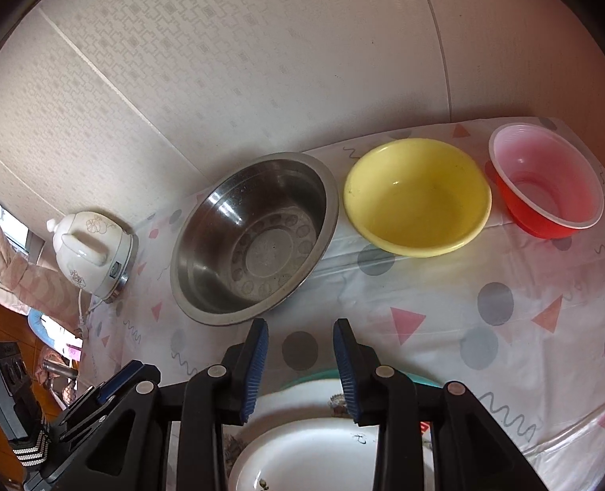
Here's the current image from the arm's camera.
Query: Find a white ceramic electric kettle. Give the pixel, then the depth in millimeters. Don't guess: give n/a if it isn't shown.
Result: (93, 257), 274 millimetres
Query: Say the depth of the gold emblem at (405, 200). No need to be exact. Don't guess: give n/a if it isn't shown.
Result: n/a
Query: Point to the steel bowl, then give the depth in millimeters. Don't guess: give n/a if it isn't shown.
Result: (258, 241), 257 millimetres
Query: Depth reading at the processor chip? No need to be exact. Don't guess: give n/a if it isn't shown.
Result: n/a
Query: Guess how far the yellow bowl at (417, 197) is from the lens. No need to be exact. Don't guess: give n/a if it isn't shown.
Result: 199 millimetres.
